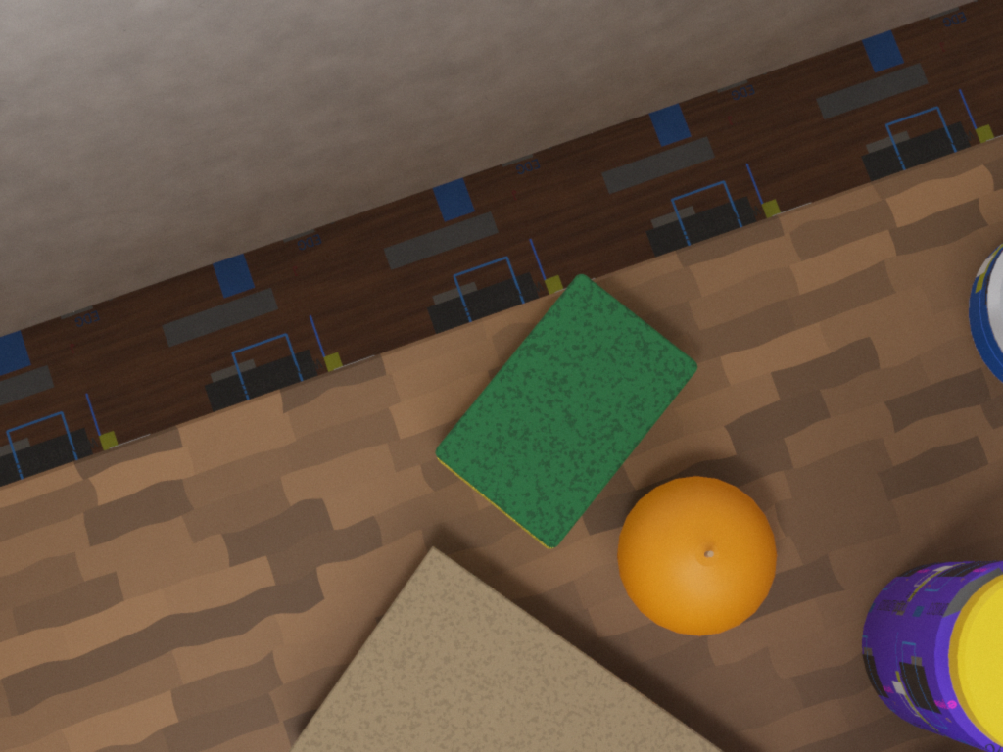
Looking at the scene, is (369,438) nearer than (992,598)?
No

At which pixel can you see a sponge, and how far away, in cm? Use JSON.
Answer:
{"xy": [565, 411], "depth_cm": 65.1}

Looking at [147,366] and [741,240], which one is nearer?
[741,240]

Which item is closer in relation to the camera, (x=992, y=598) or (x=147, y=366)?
(x=992, y=598)

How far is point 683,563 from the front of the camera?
0.607 metres

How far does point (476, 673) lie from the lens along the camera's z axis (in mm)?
627

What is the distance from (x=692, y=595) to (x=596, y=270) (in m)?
1.048

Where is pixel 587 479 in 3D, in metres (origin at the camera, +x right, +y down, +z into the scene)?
(0.038, 0.046, 0.647)

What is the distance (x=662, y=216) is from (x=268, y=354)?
18.33 inches

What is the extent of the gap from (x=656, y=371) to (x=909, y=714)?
0.596ft

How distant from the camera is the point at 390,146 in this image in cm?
144.7

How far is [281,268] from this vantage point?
163.3cm

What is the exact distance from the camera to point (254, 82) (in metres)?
1.166

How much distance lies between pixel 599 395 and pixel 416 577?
11.4 centimetres

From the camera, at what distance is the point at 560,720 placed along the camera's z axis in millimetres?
624

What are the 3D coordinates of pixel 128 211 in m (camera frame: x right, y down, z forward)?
(-0.346, -0.153, 1.361)

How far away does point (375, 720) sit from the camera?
62.4 centimetres

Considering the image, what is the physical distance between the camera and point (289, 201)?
1507mm
